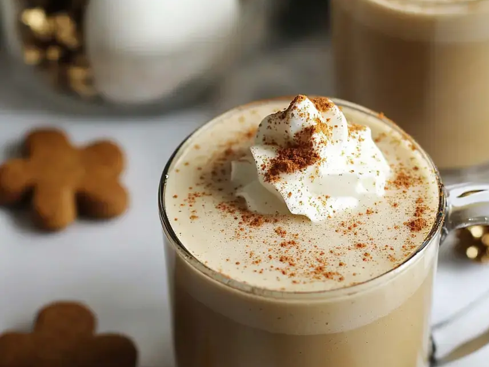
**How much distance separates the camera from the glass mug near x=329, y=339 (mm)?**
403 millimetres

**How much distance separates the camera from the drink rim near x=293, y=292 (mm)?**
390 millimetres

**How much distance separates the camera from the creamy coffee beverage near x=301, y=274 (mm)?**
396 millimetres

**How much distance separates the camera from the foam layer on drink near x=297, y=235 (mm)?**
407 millimetres

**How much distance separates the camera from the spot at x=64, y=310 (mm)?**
487 millimetres

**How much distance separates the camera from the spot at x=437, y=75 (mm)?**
512 millimetres

